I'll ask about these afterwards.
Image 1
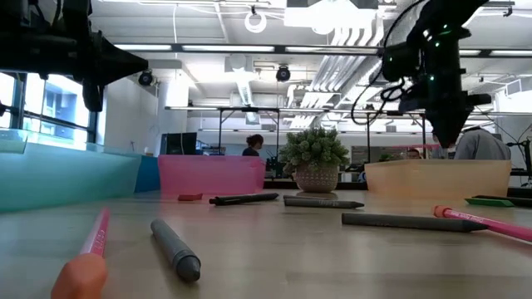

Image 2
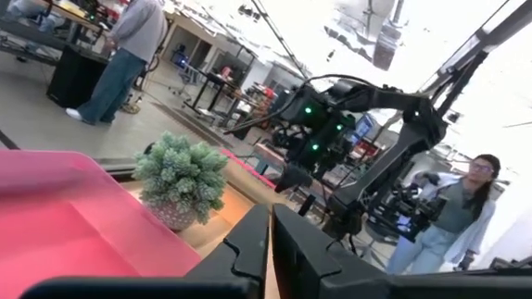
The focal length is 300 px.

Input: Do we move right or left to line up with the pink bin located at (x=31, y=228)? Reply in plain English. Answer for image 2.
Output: To grasp the pink bin located at (x=31, y=228), the jaws have to slide left.
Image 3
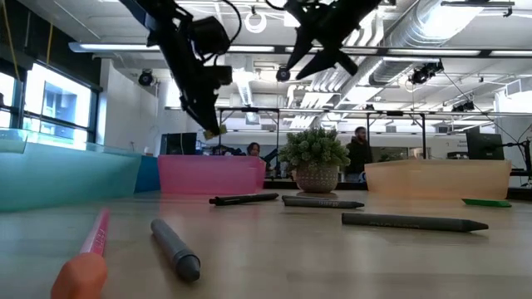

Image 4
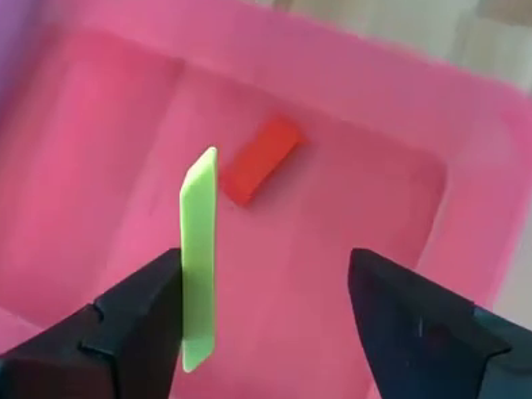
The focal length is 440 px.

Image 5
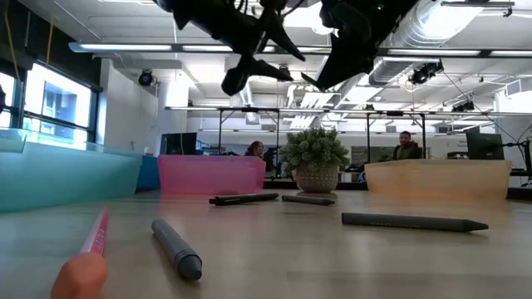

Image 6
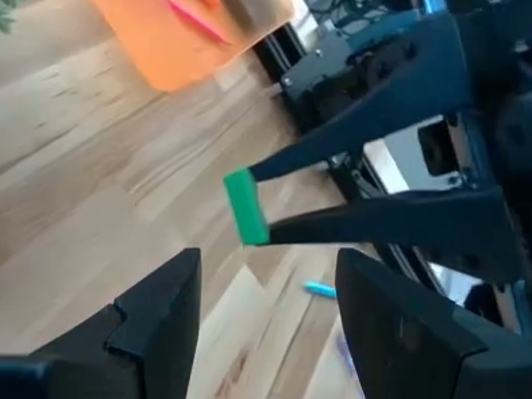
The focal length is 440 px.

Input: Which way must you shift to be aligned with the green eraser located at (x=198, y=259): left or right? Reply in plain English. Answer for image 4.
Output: With the gripper as reference, the green eraser located at (x=198, y=259) sits to the left.
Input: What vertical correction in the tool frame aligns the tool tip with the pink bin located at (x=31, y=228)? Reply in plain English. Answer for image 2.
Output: In the gripper's frame, the pink bin located at (x=31, y=228) sits relative to its pointing line, up or down, at 0.123 meters down.
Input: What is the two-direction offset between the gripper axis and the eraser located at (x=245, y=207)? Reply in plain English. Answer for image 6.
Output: Aligning the claw with the eraser located at (x=245, y=207) in the gripper's frame takes 0.008 meters to the left and 0.008 meters up.
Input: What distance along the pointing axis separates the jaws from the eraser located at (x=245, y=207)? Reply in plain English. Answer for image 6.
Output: The fingertips would come level with the eraser located at (x=245, y=207) after a forward move of 0.022 meters.
